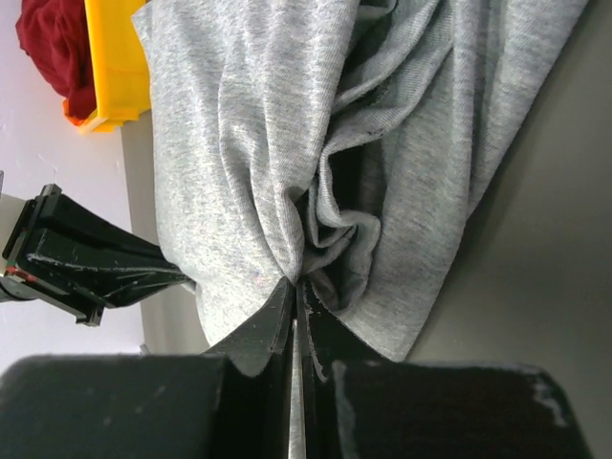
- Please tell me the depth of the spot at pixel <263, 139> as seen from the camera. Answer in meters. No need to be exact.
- about 0.14 meters
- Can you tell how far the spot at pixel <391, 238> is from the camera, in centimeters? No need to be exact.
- about 13 centimeters
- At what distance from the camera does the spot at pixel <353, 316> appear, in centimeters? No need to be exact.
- about 15 centimeters
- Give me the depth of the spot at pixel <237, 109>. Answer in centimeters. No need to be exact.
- about 15 centimeters
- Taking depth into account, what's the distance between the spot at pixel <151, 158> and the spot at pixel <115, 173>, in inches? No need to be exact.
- about 12 inches
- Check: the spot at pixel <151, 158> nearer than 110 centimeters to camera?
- yes
